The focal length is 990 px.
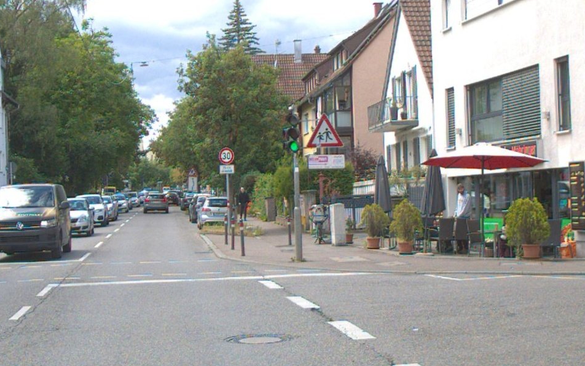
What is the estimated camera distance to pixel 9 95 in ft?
230

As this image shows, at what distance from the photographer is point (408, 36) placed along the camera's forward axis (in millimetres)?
41792

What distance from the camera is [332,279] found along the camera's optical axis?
18.0m

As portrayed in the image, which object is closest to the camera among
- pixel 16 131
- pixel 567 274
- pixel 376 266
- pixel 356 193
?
pixel 567 274

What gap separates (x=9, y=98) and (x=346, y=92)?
2831 centimetres

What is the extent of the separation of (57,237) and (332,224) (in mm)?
8215

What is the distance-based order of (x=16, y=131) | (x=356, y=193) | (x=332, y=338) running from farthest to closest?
(x=16, y=131) → (x=356, y=193) → (x=332, y=338)

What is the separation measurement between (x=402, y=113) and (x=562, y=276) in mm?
25636

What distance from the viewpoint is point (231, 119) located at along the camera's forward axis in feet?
129

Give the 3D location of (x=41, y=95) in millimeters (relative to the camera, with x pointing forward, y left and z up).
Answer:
(69835, 17906, 5946)

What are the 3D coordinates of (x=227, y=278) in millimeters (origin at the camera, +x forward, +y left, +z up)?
(18911, 1249, -1732)

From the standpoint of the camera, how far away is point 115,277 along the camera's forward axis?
19.4 m

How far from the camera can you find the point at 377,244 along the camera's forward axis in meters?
26.5

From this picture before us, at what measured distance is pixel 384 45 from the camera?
52566 millimetres

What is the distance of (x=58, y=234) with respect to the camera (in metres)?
25.0

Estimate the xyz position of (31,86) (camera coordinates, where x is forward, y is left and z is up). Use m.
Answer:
(71.28, 19.00, 6.72)

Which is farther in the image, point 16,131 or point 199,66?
point 16,131

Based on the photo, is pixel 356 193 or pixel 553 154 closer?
pixel 553 154

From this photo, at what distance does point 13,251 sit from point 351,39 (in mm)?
34806

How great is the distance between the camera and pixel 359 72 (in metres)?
52.4

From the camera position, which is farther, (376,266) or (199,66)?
(199,66)

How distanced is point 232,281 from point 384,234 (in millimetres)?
11511

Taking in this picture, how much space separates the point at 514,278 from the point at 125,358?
9.58 metres
